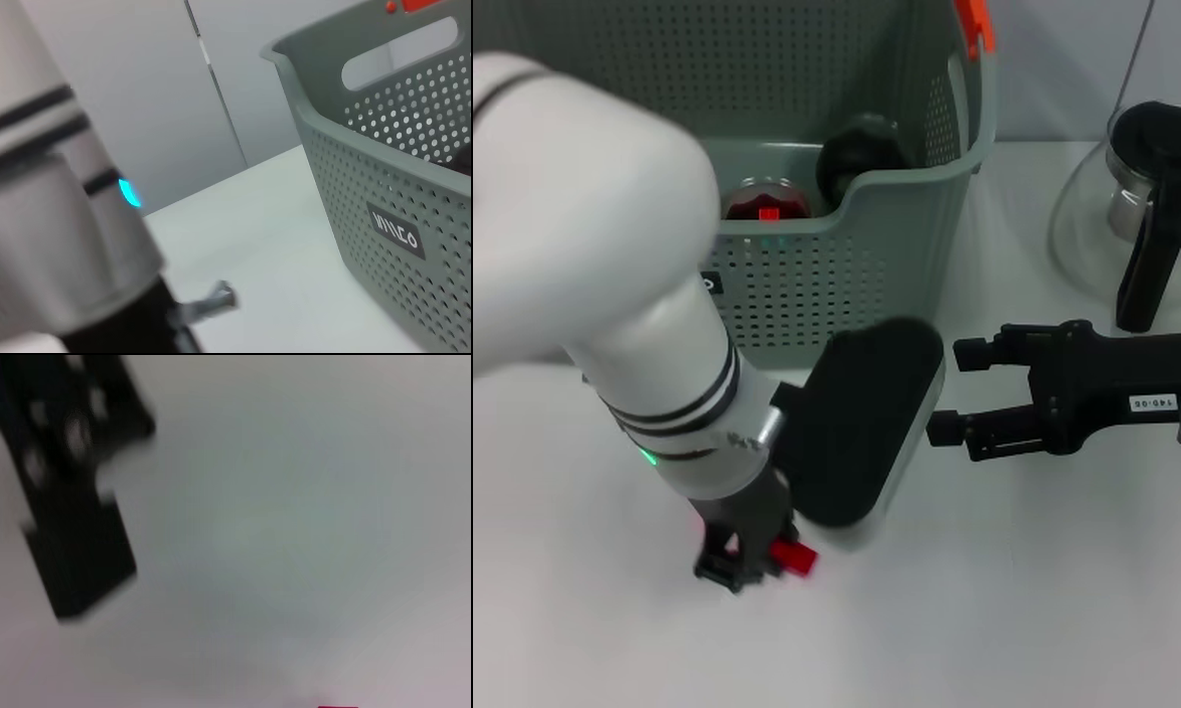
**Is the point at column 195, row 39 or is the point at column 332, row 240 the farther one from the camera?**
point at column 195, row 39

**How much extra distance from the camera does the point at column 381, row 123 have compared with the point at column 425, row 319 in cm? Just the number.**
16.0

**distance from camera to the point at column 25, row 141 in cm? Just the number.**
22.9

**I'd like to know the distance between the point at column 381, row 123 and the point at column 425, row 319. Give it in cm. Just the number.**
20.4

